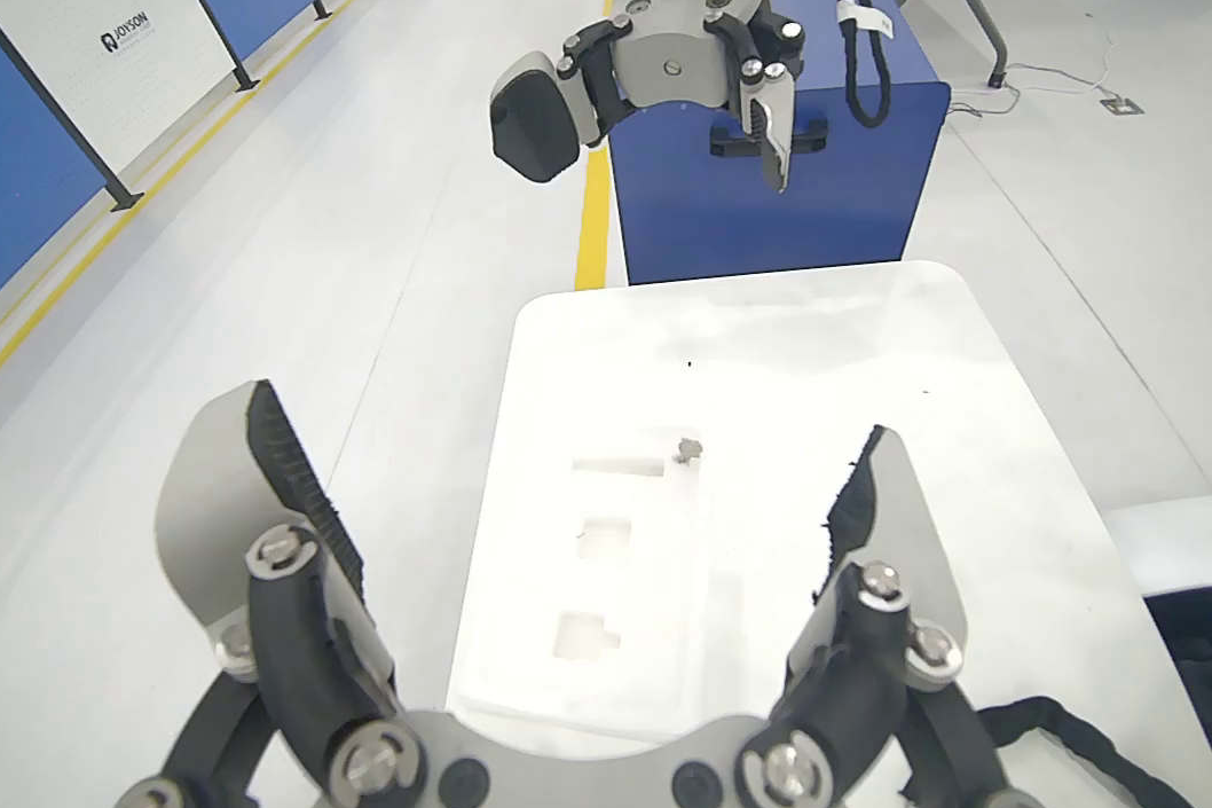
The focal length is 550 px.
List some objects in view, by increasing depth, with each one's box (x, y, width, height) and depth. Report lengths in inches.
- small metal part: [905, 617, 58, 74], 3.0 in
- small metal part: [246, 524, 71, 56], 3.2 in

